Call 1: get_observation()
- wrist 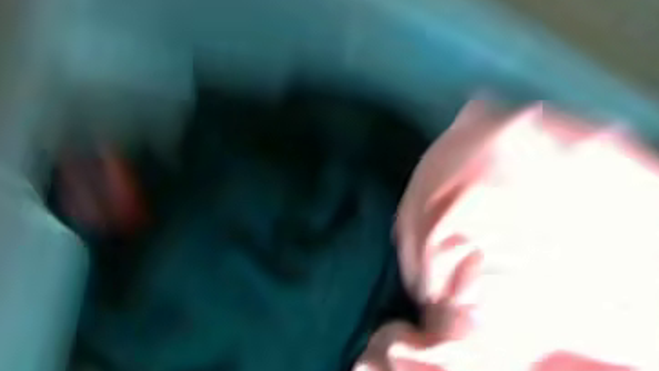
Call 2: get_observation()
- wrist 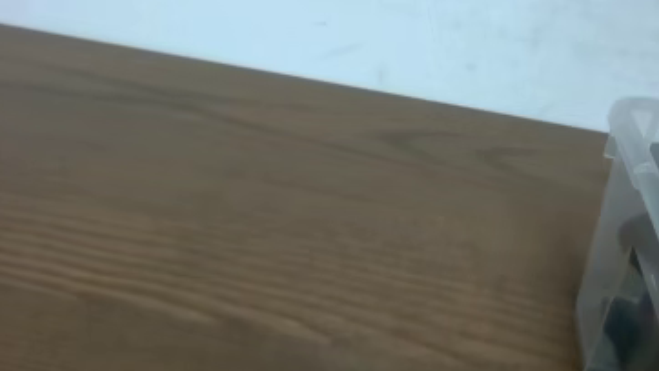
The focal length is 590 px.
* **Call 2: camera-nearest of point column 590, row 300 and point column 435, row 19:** point column 590, row 300
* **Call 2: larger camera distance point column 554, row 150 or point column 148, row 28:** point column 148, row 28
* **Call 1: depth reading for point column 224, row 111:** 31.3 cm
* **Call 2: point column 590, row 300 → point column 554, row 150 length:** 25.4 cm
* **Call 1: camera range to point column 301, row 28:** 34.0 cm
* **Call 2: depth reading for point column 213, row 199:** 42.9 cm
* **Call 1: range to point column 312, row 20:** 34.4 cm
